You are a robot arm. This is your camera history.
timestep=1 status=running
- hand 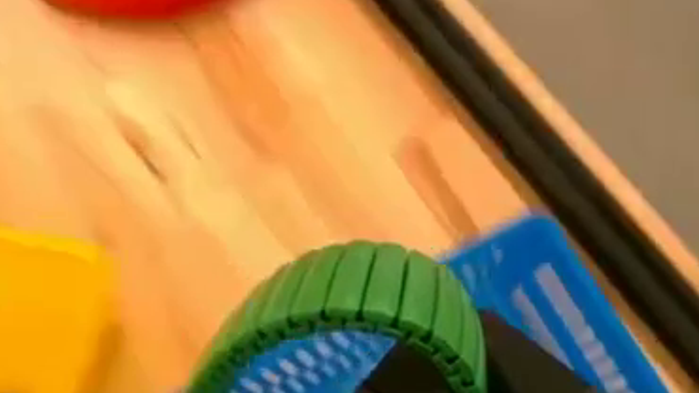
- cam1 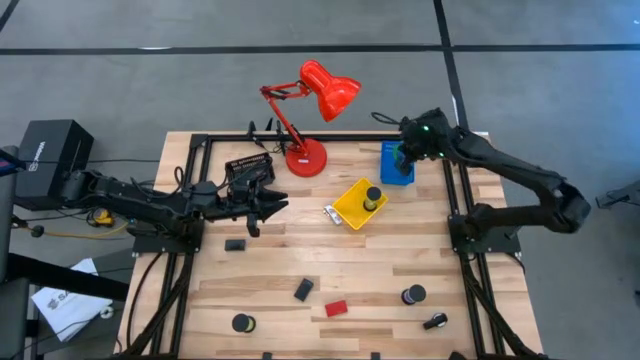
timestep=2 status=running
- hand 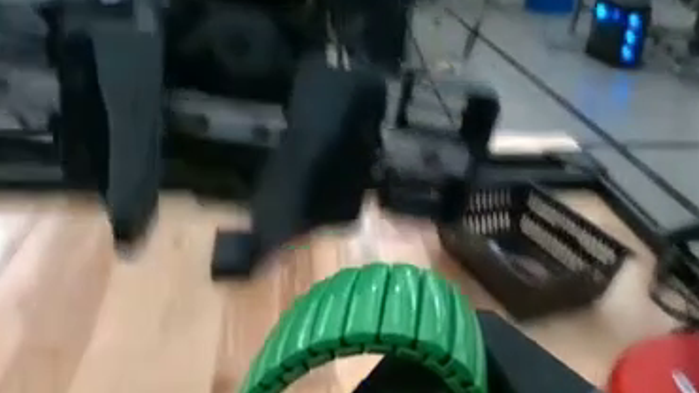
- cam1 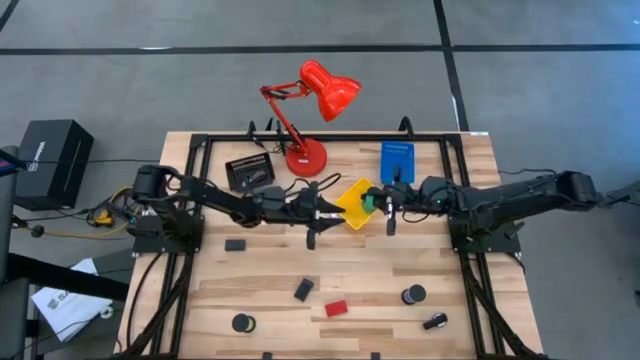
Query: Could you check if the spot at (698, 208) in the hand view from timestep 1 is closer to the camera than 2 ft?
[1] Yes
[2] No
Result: 2
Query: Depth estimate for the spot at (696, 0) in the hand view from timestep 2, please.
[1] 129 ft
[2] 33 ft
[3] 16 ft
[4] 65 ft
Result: 3
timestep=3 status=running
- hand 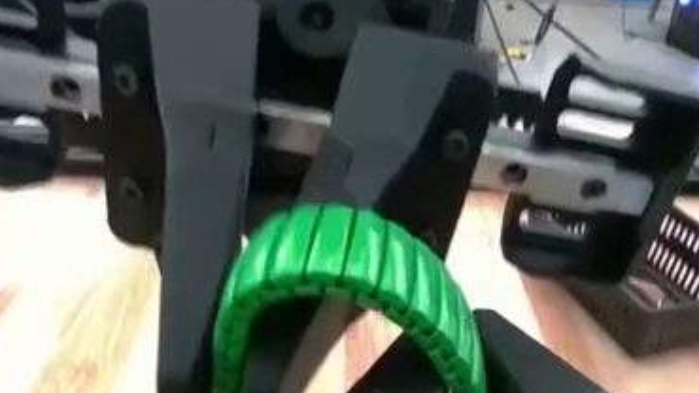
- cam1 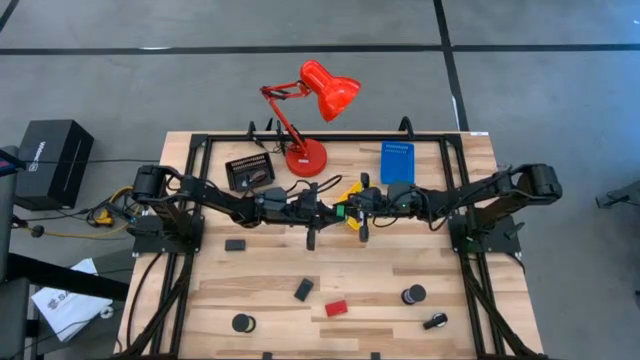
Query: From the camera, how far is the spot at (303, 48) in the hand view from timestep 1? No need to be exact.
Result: 1 ft
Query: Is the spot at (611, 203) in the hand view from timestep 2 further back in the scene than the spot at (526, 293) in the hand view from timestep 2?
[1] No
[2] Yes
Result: 2
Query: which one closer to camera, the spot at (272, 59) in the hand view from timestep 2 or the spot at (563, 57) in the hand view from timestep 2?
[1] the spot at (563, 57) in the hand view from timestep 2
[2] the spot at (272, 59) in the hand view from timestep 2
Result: 2
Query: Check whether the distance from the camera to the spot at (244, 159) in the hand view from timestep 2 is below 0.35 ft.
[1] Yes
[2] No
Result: 2
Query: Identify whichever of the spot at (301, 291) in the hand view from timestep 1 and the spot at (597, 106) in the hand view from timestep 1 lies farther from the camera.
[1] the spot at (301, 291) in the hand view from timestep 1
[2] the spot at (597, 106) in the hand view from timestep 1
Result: 2
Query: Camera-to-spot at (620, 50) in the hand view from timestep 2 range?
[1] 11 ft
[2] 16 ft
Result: 2
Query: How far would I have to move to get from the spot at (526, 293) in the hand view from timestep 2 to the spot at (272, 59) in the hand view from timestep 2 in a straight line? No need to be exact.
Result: 1 ft
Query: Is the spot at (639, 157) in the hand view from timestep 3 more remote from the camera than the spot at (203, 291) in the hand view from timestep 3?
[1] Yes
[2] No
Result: 1
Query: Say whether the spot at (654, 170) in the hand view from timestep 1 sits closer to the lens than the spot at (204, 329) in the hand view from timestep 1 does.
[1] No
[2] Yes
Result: 1
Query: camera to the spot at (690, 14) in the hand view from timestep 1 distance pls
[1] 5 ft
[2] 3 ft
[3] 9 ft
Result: 1
